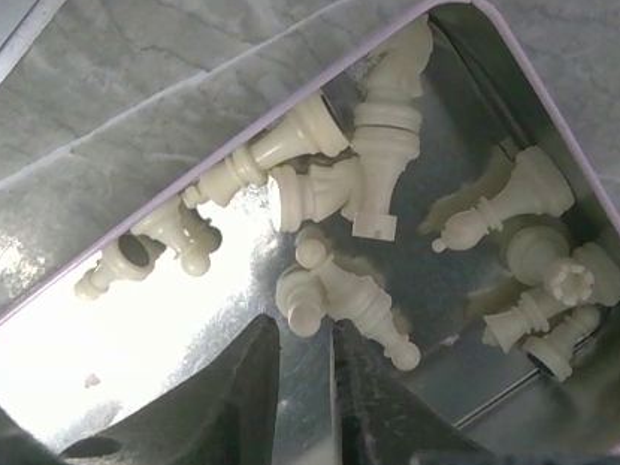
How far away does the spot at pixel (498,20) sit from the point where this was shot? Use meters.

About 0.13m.

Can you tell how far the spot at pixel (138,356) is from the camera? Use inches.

About 8in.

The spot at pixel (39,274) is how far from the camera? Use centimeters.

About 19cm.

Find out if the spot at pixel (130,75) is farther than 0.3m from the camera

No.

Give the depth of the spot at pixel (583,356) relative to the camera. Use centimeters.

About 19cm.

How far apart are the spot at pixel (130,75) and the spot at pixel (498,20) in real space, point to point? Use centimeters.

About 10cm.

